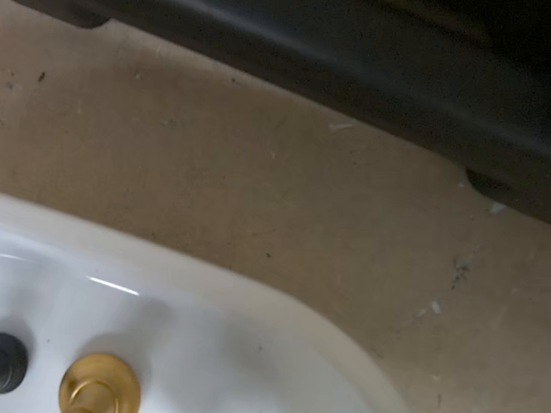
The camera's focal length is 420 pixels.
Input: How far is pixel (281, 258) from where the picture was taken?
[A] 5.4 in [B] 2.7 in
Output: A
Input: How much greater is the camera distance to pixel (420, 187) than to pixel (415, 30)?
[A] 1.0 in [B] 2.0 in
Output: B
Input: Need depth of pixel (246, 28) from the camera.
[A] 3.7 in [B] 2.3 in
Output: A
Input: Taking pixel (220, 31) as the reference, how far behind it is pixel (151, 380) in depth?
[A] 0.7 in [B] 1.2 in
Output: B
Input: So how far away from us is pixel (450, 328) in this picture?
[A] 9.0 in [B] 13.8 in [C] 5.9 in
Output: C
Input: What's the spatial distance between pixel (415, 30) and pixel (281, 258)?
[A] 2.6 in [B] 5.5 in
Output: A
